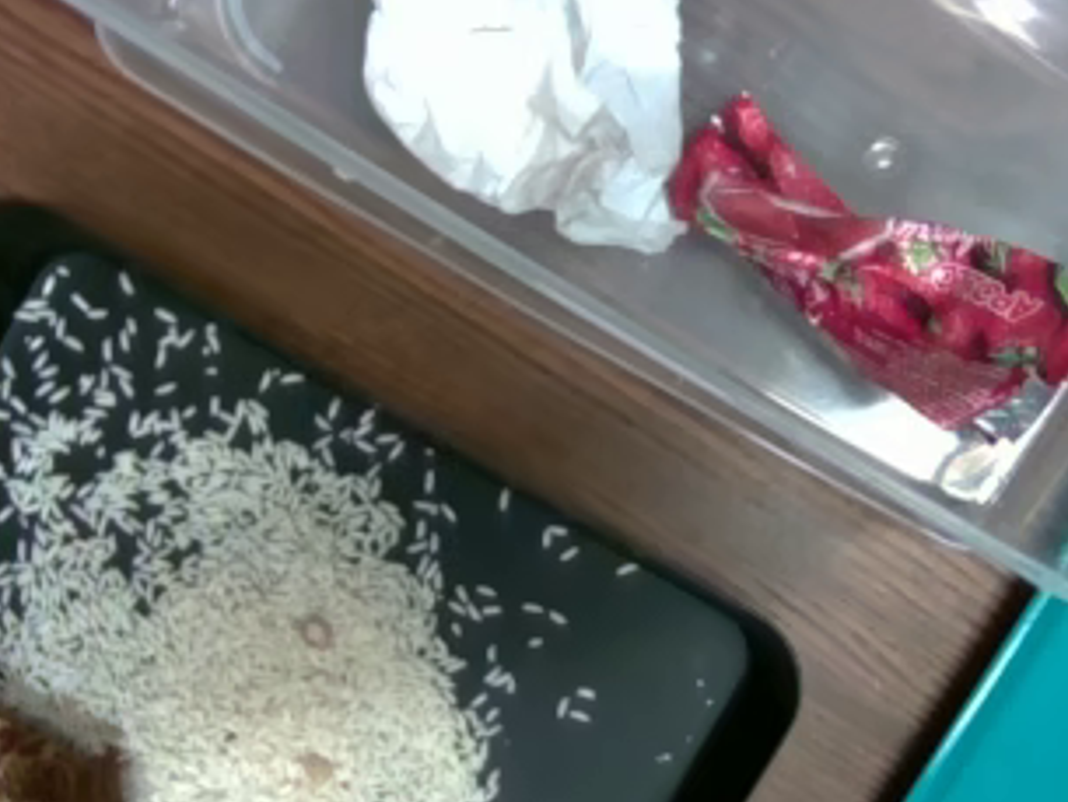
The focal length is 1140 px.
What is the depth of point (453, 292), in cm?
34.8
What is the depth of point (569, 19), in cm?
30.6
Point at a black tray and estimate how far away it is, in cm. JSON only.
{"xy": [639, 779], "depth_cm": 36.5}
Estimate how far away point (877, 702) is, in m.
0.371
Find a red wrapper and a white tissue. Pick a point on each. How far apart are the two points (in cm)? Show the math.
Red wrapper: at (957, 313), depth ~ 30.8 cm
White tissue: at (523, 47), depth ~ 30.5 cm
Gap in the image plane ~ 13.7 cm
Depth gap = 30.8 - 30.5 = 0.3 cm
Distance = sqrt(gap in the image plane**2 + depth gap**2) = sqrt(13.7**2 + 0.3**2) = 13.7 cm
